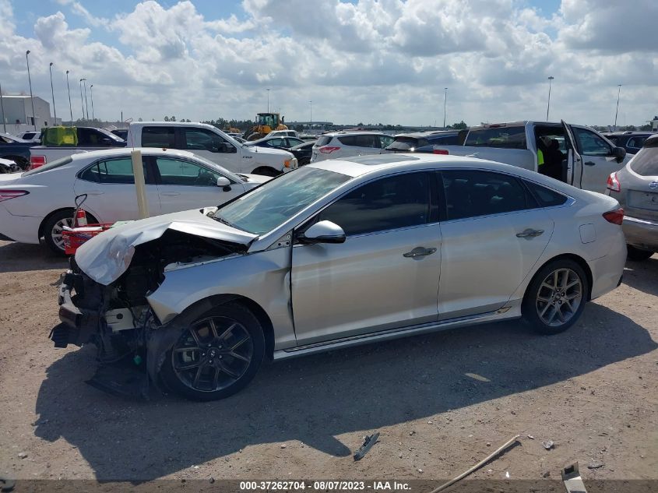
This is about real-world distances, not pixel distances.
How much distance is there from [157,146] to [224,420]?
9.58 m

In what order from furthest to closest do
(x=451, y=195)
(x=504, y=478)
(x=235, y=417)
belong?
(x=451, y=195)
(x=235, y=417)
(x=504, y=478)

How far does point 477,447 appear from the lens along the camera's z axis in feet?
11.7

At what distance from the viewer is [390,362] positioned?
4.74 meters

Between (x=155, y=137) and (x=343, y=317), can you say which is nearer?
(x=343, y=317)

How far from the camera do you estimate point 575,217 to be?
520 centimetres

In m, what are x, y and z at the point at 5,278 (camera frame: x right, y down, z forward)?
(-4.16, 0.41, 7.31)

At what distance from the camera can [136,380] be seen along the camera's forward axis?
4090 mm

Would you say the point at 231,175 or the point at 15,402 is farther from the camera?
the point at 231,175

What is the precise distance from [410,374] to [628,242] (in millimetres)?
4257

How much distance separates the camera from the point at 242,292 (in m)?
3.99

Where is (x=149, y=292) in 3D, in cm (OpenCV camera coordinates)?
(-123, 31, 389)

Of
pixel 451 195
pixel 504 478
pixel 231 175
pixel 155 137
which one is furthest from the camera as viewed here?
pixel 155 137

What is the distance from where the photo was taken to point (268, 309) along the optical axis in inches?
162

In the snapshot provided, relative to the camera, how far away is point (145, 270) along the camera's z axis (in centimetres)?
438

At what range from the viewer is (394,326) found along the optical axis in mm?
4543

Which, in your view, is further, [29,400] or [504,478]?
[29,400]

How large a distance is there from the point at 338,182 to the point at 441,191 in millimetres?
881

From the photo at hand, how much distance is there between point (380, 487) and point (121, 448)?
1.64 metres

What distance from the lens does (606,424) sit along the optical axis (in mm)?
3805

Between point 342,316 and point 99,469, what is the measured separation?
6.29 feet

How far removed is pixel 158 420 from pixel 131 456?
0.40 m

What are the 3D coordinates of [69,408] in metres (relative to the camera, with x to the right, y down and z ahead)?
(-1.85, 1.15, 4.05)
